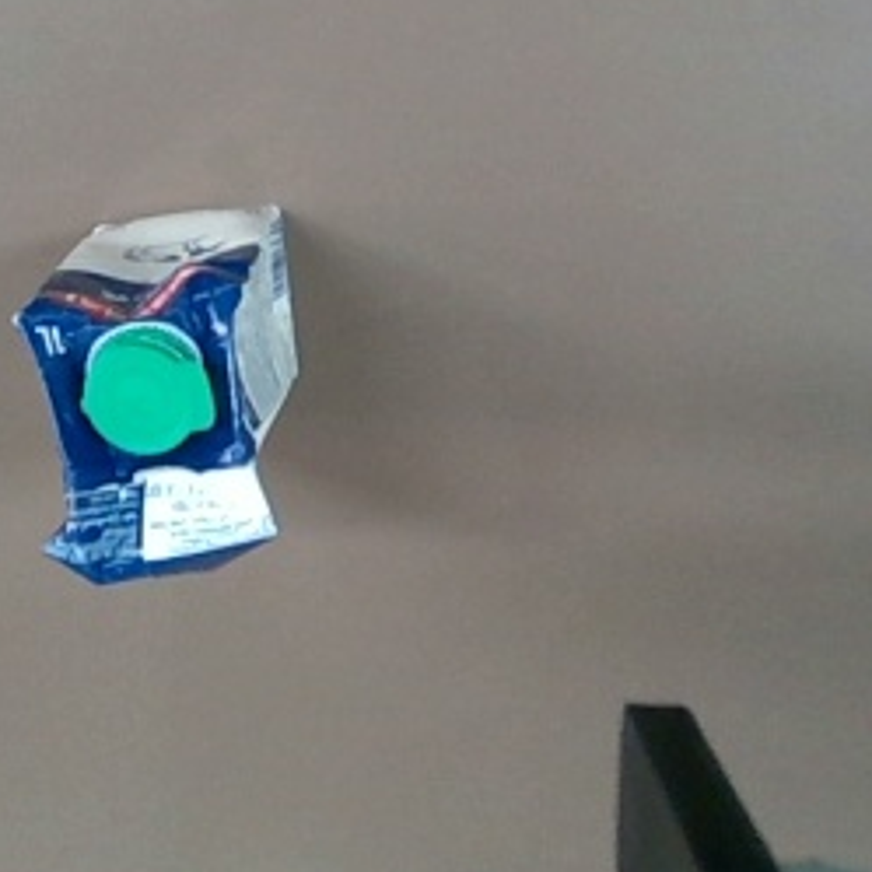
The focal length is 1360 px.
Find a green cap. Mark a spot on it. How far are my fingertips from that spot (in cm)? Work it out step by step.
Where the fingertips would meet: pixel (234, 737), depth ≈ 16.4 cm
Green cap: pixel (148, 397), depth ≈ 34.7 cm
Ahead = object depth - fingertip depth = 34.7 - 16.4 = 18.3 cm
Right of the fingertips ≈ -3.4 cm
Down from the fingertips ≈ -2.0 cm
Straight-line distance = √(ahead² + right² + down²) = √(18.3² + (-3.4)² + (-2.0)²) = 18.7 cm
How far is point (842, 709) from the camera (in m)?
0.571
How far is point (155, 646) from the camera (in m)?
0.569
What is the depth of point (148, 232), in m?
0.504
